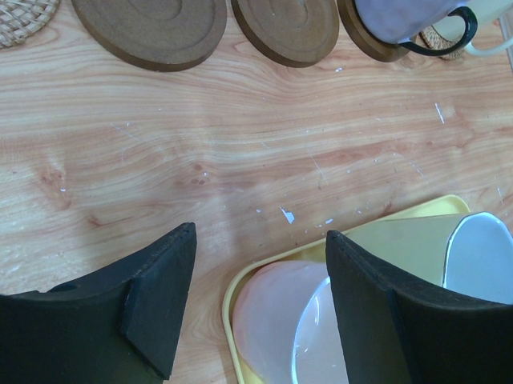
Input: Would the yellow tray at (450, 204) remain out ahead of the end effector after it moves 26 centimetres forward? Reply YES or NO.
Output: NO
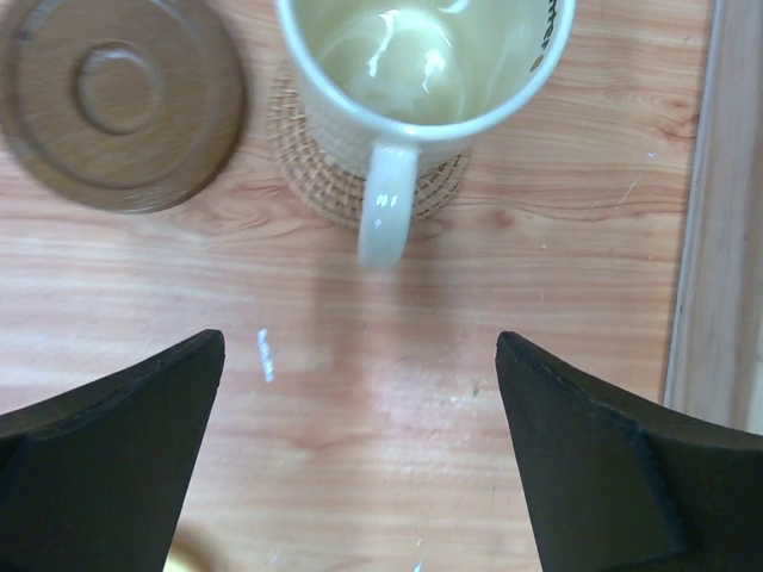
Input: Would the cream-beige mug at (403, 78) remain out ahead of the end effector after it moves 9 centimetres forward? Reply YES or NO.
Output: YES
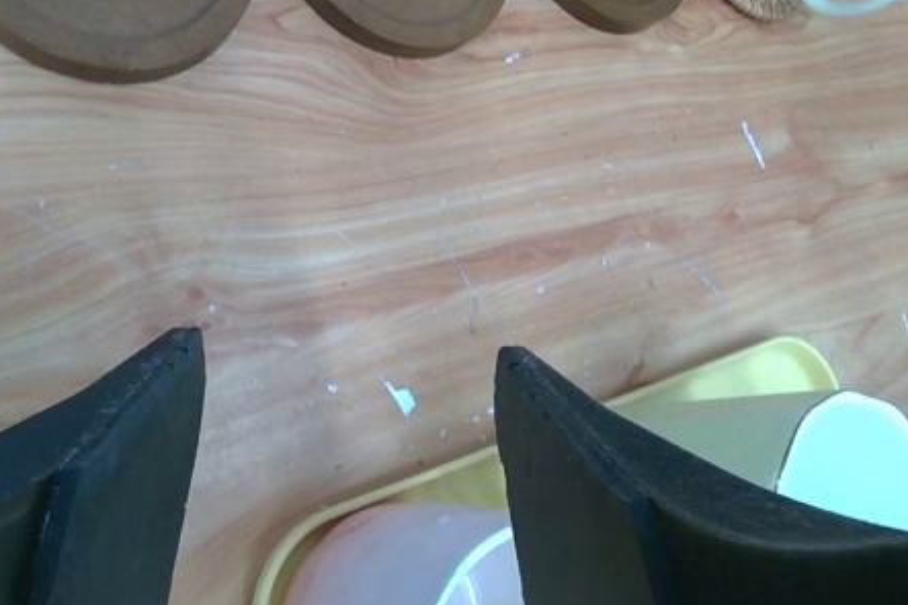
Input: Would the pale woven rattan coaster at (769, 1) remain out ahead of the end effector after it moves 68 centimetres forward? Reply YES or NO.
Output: NO
